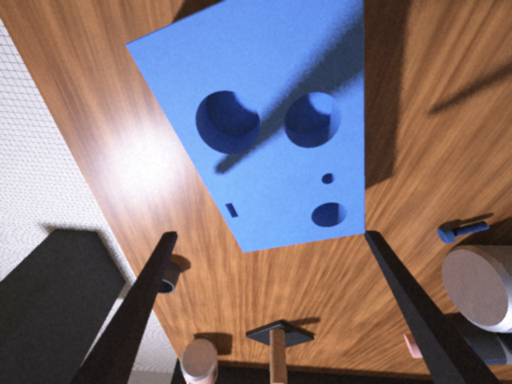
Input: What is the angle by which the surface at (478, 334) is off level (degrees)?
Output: 87
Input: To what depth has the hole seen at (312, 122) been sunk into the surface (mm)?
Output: 20
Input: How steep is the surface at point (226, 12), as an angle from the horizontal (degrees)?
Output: 0
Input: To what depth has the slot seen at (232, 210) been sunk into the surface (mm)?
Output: 4
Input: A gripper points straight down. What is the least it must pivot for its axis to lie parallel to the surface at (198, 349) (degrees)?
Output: 0
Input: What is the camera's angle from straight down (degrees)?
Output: 38
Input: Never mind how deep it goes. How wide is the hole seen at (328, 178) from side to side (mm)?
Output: 8
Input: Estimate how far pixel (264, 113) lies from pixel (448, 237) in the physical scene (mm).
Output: 212
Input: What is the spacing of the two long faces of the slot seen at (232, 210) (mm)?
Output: 5
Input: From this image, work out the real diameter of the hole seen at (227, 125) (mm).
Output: 34
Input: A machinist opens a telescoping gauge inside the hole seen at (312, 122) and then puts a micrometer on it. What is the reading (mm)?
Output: 29
